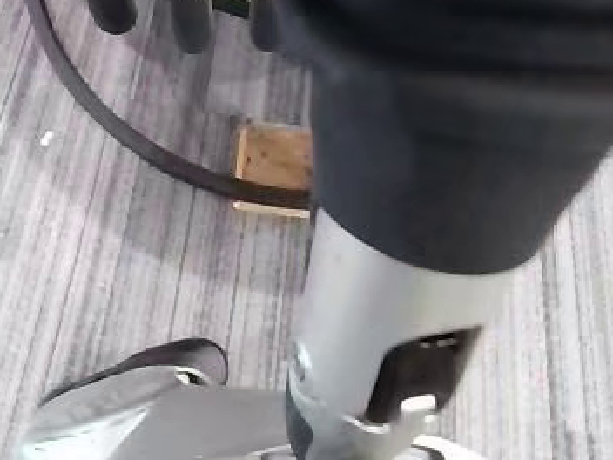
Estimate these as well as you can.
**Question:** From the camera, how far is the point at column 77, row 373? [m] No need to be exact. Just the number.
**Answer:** 0.52

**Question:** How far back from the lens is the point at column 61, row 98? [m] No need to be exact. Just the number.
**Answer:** 0.57

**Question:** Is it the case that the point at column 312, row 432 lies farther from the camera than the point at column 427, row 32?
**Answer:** Yes

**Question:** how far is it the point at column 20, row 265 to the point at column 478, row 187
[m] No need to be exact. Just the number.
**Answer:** 0.56

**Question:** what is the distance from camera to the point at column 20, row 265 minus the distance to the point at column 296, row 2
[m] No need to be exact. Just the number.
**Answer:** 0.46

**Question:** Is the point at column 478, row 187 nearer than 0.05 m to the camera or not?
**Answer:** No

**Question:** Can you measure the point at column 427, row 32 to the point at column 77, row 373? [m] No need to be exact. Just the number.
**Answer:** 0.54

